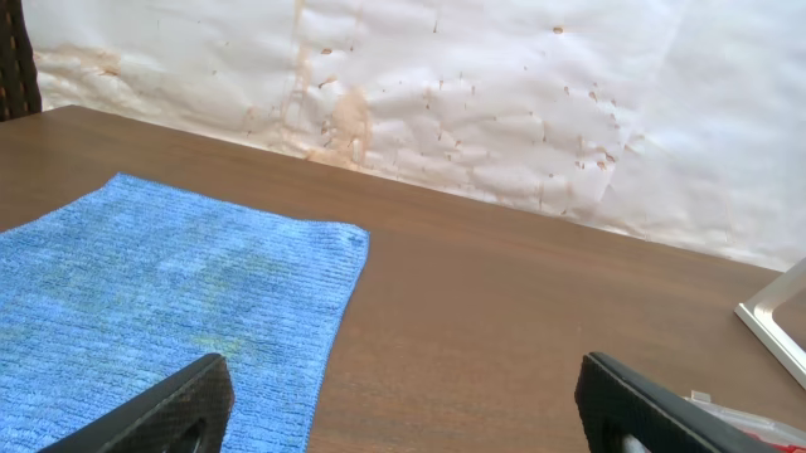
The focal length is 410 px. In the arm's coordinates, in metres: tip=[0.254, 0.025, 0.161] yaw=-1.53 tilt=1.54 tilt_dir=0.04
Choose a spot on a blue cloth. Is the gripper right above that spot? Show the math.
Blue cloth: at (158, 276)
Where the gripper would land: below the picture
Offset right in the picture ≈ -0.180 m
Offset up in the picture ≈ 0.198 m
Picture right, in the arm's axes = (cos(yaw), sin(yaw)) = (cos(-1.53), sin(-1.53)) = (0.041, -0.999)
Picture up, in the arm's axes = (-sin(yaw), cos(yaw)) = (0.999, 0.041)
Move = offset right × picture right + offset up × picture up = -0.180 × (0.041, -0.999) + 0.198 × (0.999, 0.041) = (0.190, 0.188) m
Goal = tip + move = (0.254, 0.025) + (0.190, 0.188) = (0.444, 0.213) m
Length of the move = √(0.190² + 0.188²) = 0.267 m
Lined up (within 0.02 m)? 0.267 ≥ 0.02, so no
